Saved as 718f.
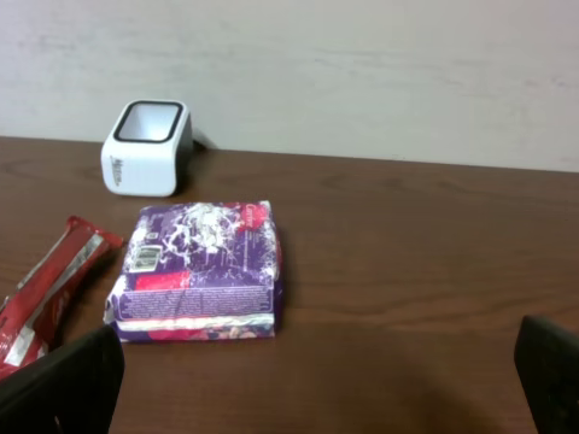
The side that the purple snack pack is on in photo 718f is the left.
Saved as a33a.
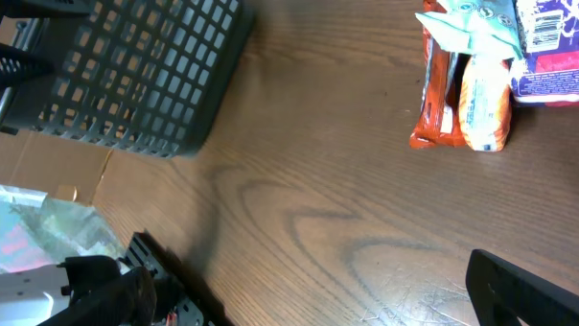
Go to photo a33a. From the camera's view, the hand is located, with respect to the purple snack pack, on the left.
